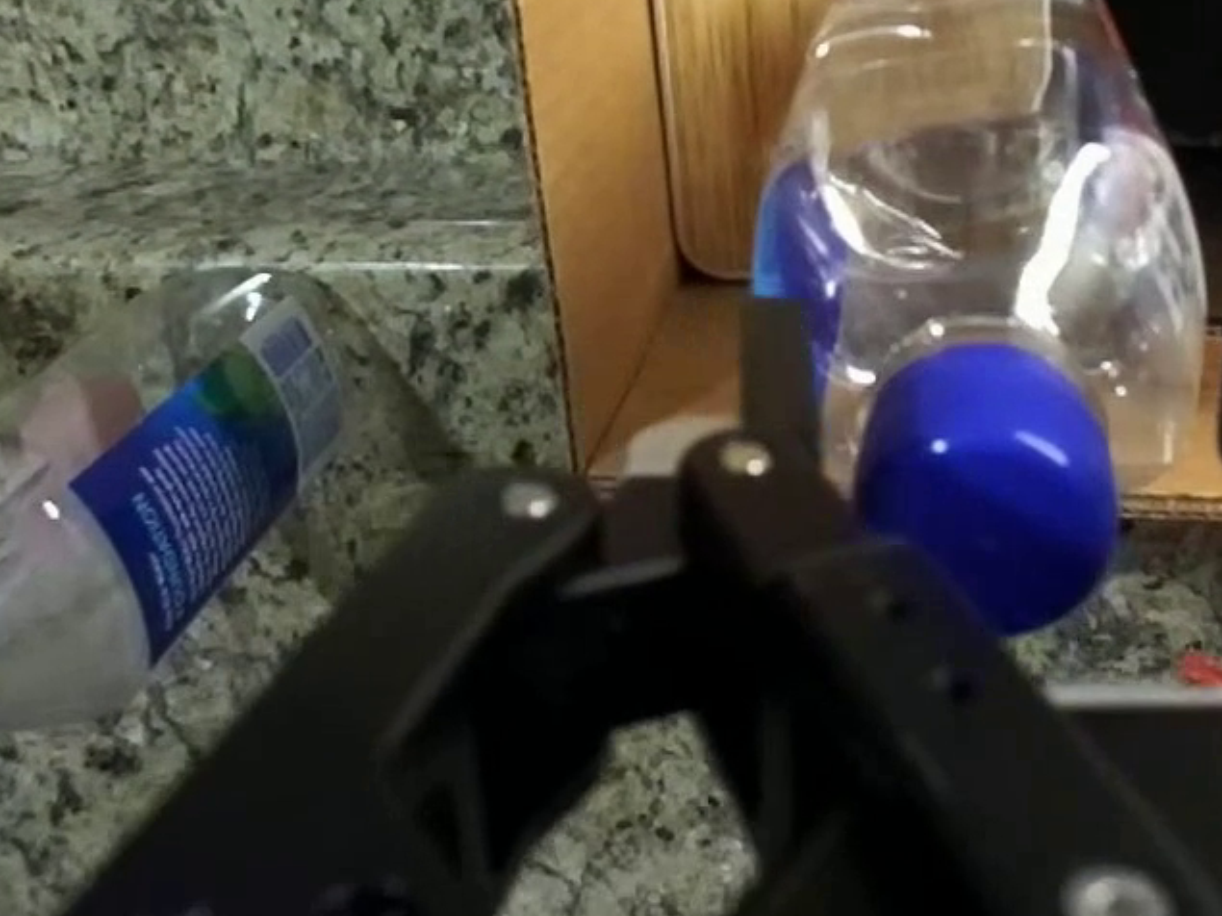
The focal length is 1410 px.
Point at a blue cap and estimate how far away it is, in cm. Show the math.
Position in the image: (988, 480)
Edge pixels: (888, 383), (1108, 567)
Span in pixels = √((1108 − 888)² + (567 − 383)²) = 287 px
Real span ≈ 3.3 cm
Distance from the camera = focal length × real span / span in pixels = 1410 × 3.3 / 287 = 16.2 cm
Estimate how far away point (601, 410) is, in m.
0.27
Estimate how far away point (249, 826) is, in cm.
8.4
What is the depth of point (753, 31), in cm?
32.4
